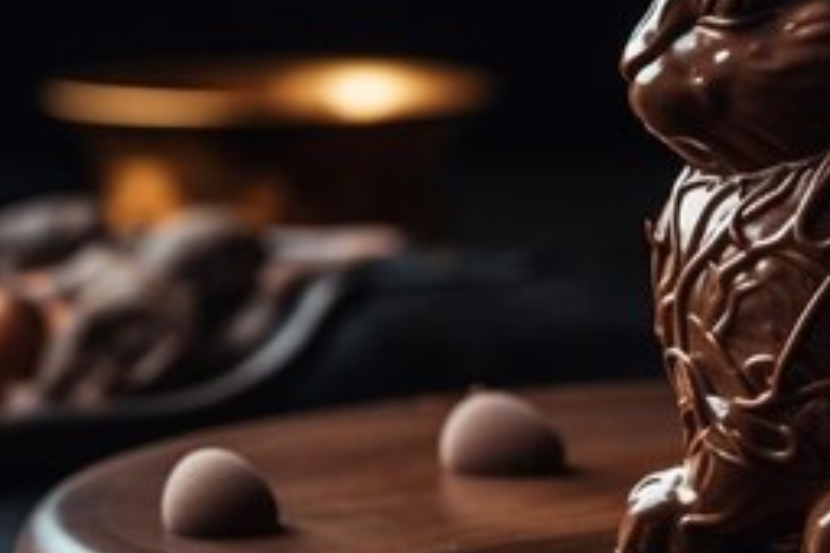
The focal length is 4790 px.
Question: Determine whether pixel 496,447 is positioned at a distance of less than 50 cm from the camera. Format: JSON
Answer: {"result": false}

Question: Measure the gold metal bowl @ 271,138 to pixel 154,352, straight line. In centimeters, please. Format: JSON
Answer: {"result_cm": 20.8}

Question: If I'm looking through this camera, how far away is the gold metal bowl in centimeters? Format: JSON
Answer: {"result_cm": 135.8}

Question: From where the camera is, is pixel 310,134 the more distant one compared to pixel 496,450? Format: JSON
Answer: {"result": true}

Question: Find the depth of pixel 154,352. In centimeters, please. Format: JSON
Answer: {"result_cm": 115.8}

